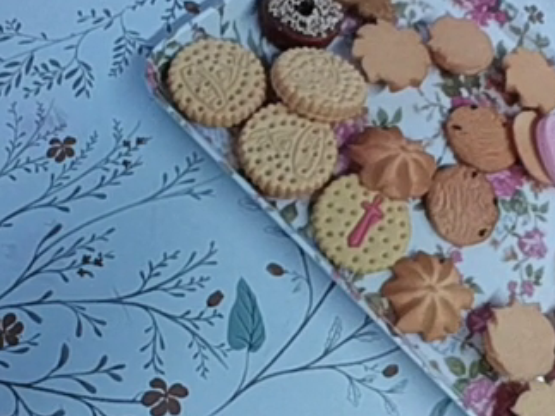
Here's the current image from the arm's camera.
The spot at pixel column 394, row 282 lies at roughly 0.268 m from the camera.
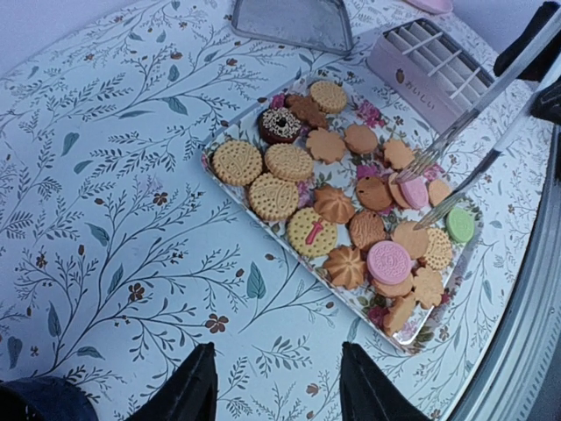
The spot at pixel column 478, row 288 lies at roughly 0.300 m from the camera.
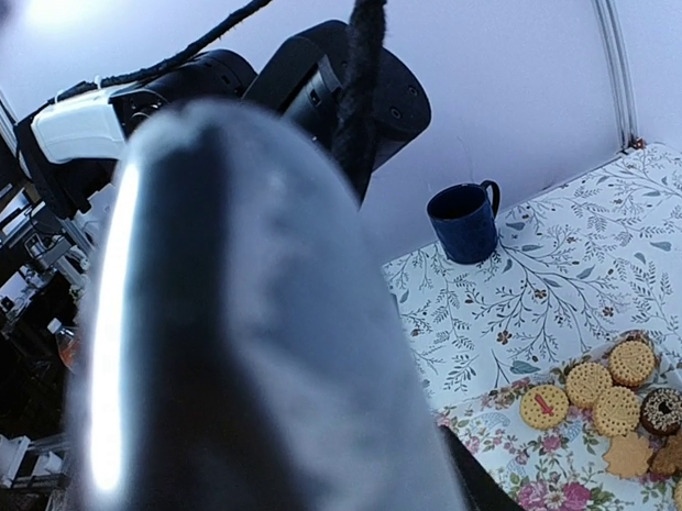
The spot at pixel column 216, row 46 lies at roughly 0.459 m from the camera.
